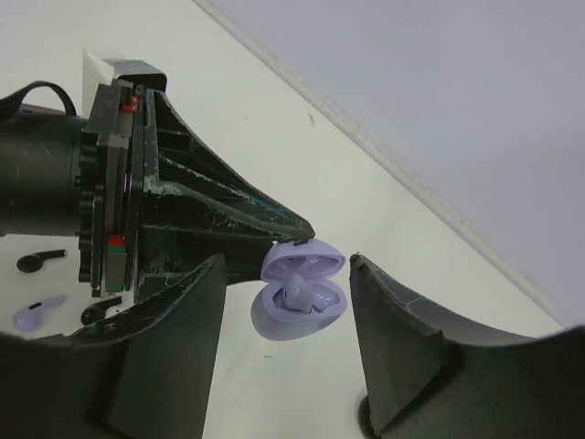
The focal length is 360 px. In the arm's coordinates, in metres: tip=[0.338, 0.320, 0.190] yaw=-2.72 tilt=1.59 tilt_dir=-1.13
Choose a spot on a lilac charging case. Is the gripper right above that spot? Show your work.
Lilac charging case: at (312, 262)
Going straight down, the gripper lands at: (268, 281)
Gap right in the image ≈ 0.019 m
Gap up in the image ≈ 0.012 m
Image right, in the arm's axes = (cos(yaw), sin(yaw)) = (cos(-2.72), sin(-2.72)) = (-0.912, -0.409)
Image up, in the arm's axes = (-sin(yaw), cos(yaw)) = (0.409, -0.912)
Move = gap right × image right + gap up × image up = 0.019 × (-0.912, -0.409) + 0.012 × (0.409, -0.912) = (-0.012, -0.019) m
Target = tip + move = (0.338, 0.320) + (-0.012, -0.019) = (0.326, 0.301) m
Distance to move = √((-0.012)² + (-0.019)²) = 0.022 m
Lined up (within 0.02 m)? 0.022 ≥ 0.02, so no
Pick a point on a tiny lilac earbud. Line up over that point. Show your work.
Tiny lilac earbud: at (27, 320)
Going straight down, the gripper lands at: (268, 281)
Gap right in the image ≈ -0.108 m
Gap up in the image ≈ 0.020 m, after correcting for the viewing angle (in raw pixels, the point is below the landing spot)
Image right, in the arm's axes = (cos(yaw), sin(yaw)) = (cos(-2.72), sin(-2.72)) = (-0.912, -0.409)
Image up, in the arm's axes = (-sin(yaw), cos(yaw)) = (0.409, -0.912)
Move = gap right × image right + gap up × image up = -0.108 × (-0.912, -0.409) + 0.020 × (0.409, -0.912) = (0.107, 0.026) m
Target = tip + move = (0.338, 0.320) + (0.107, 0.026) = (0.445, 0.346) m
Distance to move = √(0.107² + 0.026²) = 0.110 m
Lined up before the move (within 0.02 m)? 0.110 ≥ 0.02, so no
